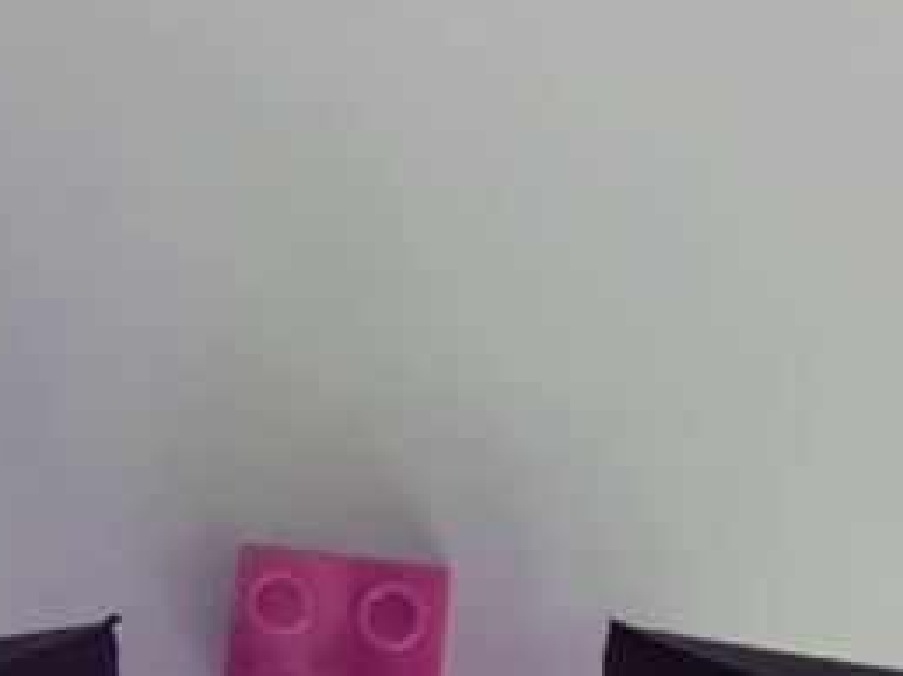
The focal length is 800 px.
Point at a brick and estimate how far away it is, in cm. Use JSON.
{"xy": [337, 656], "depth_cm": 11.3}
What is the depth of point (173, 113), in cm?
14.9
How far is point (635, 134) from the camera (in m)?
0.142
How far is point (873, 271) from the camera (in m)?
0.134
